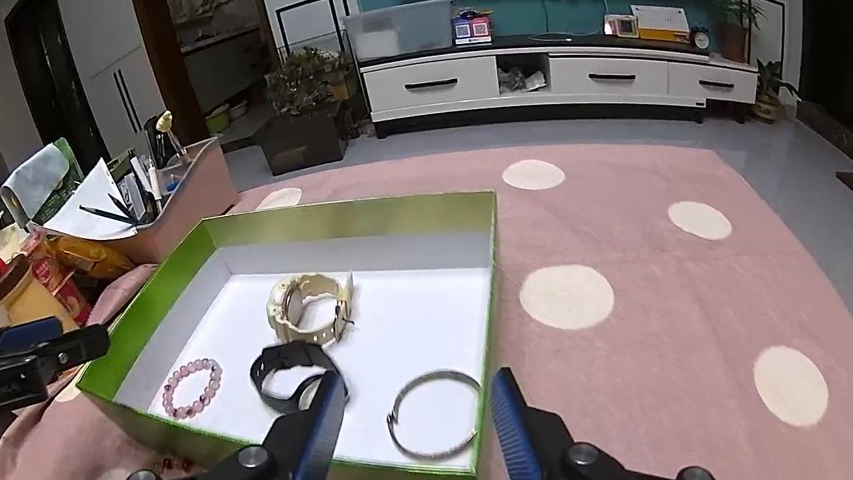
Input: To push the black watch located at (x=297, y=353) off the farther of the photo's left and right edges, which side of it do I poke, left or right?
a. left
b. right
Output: a. left
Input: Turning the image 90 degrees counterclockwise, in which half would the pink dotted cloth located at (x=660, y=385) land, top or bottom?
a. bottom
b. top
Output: b. top
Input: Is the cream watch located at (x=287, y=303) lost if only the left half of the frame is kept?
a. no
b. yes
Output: a. no
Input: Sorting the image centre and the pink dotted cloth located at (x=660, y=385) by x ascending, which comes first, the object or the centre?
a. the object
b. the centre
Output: b. the centre
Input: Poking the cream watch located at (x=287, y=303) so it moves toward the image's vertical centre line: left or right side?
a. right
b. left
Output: b. left
